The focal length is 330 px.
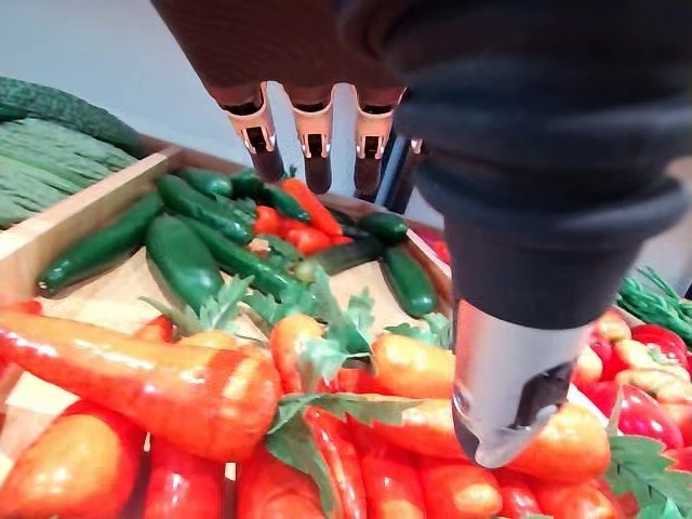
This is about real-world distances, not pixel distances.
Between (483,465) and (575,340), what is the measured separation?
0.052 m

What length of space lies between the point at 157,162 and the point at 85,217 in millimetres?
207

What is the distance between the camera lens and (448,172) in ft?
0.211

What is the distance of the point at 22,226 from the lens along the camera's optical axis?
0.263 meters

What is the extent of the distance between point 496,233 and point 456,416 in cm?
6.3

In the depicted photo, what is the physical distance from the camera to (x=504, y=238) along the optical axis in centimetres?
6.2

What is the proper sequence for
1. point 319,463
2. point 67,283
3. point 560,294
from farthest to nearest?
point 67,283, point 319,463, point 560,294

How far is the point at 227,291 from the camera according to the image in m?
0.281

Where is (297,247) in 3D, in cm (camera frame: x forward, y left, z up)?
(45.3, 8.0, 3.1)

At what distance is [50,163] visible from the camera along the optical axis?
0.381m

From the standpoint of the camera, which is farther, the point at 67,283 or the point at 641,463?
the point at 67,283

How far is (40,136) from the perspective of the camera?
1.351ft

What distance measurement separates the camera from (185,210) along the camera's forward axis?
43.7 cm

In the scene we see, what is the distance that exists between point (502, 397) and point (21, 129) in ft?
1.962

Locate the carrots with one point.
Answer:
(163,389)

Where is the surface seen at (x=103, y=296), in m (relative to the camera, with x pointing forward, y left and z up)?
(0.292, 0.224, -0.024)

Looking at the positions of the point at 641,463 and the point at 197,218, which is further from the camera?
the point at 197,218

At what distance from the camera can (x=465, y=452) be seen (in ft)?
0.334
